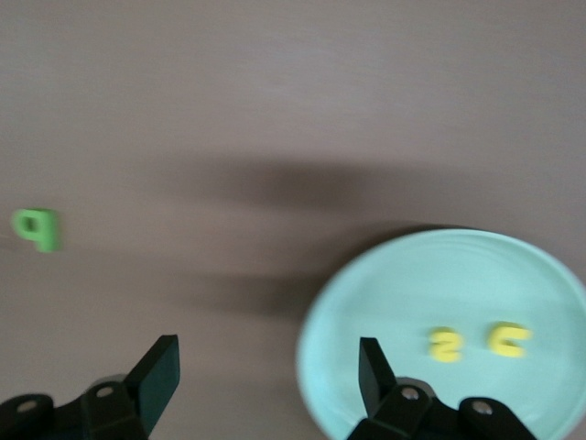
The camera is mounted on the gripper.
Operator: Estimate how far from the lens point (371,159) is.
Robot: 23.4 cm
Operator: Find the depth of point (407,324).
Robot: 25.8 cm
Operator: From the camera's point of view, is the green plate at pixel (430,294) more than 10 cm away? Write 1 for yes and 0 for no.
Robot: 1
